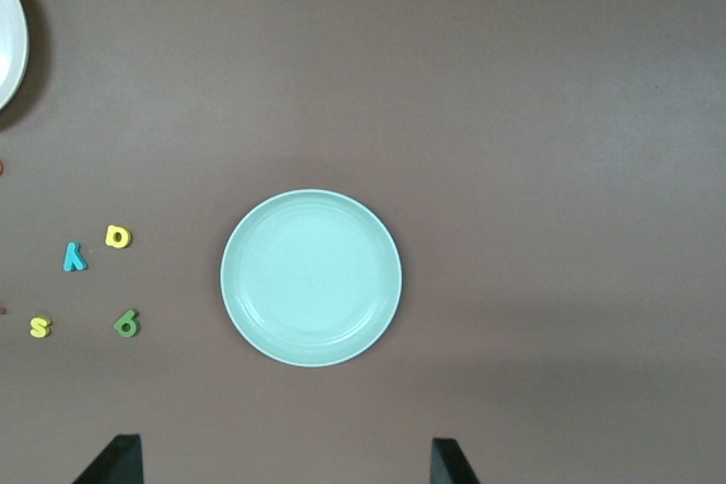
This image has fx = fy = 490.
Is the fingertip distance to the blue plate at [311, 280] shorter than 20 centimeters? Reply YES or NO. NO
